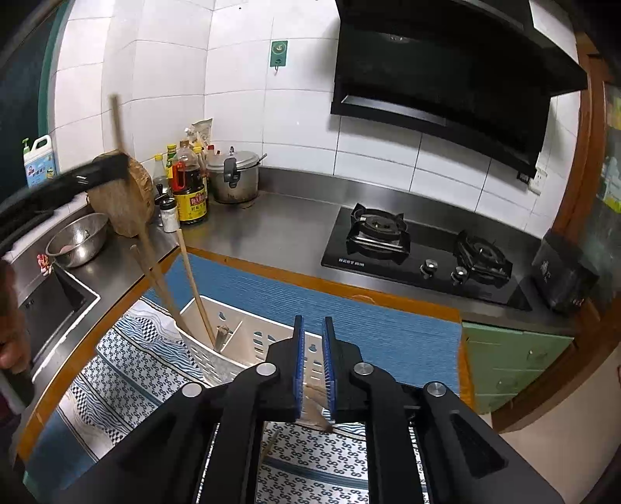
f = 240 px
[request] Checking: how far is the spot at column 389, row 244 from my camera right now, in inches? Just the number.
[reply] 28.6
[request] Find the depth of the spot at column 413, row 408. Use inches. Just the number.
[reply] 2.4
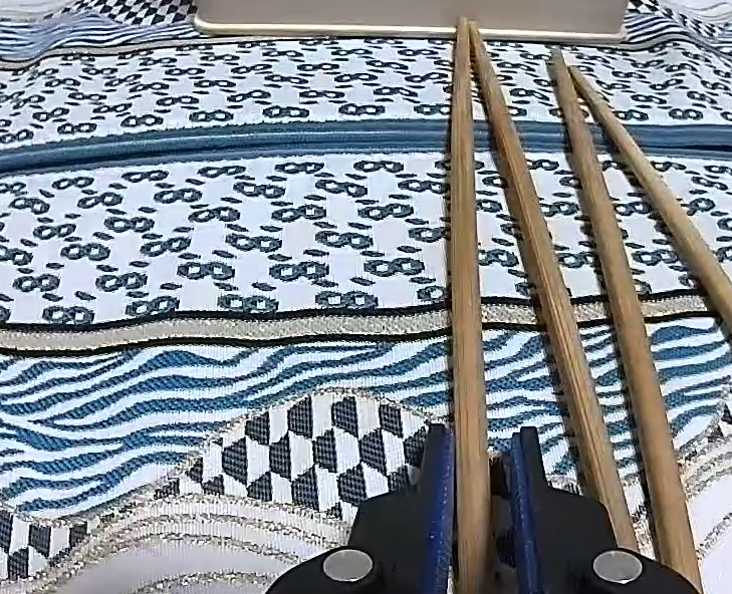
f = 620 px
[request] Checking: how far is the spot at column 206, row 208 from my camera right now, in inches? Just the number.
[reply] 6.8
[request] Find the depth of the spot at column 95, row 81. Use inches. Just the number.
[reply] 8.4
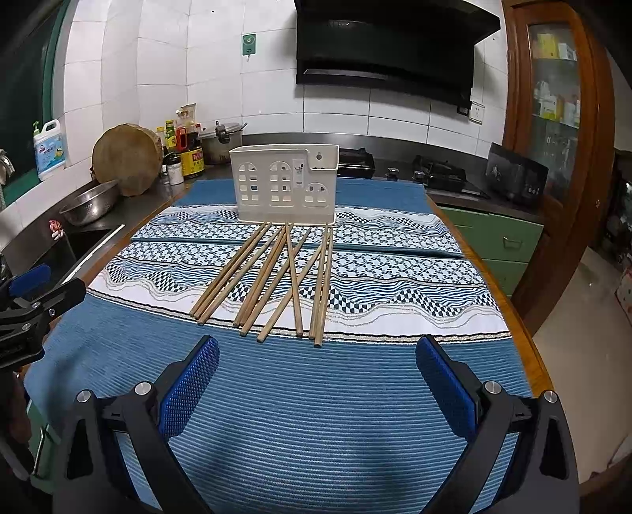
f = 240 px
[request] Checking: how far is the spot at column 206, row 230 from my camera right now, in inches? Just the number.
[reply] 17.0
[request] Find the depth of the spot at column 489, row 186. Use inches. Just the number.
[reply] 35.5
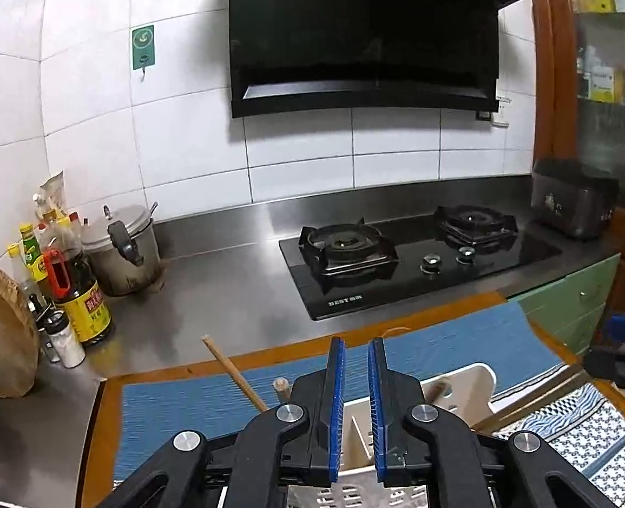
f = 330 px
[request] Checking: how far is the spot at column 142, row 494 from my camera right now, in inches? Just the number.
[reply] 2.0
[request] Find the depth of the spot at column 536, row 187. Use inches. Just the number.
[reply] 37.3
